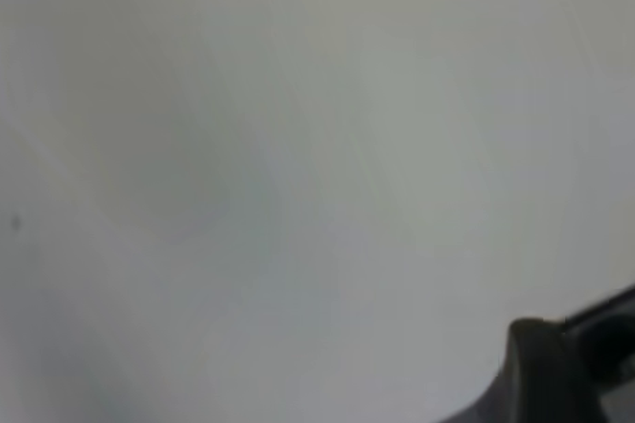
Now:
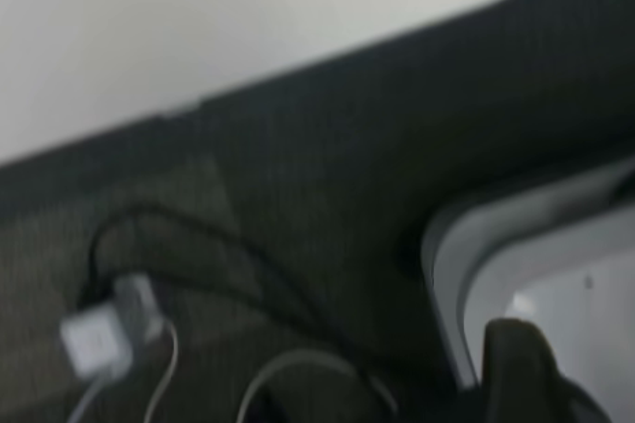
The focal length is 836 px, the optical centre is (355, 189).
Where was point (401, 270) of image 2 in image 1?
hidden
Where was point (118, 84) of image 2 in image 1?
out of view
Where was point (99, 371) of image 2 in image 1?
out of view
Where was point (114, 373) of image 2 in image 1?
out of view
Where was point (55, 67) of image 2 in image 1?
out of view
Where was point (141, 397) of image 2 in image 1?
out of view
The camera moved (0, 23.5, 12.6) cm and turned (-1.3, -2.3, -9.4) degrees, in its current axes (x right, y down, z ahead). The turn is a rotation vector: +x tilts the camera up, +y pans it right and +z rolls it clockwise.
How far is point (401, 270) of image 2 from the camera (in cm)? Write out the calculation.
Match in image 1: hidden, so can't triangulate
Estimated depth ≈ 137.7 cm
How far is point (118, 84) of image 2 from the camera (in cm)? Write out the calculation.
Match in image 1: out of view, so can't triangulate
Estimated depth ≈ 39.8 cm
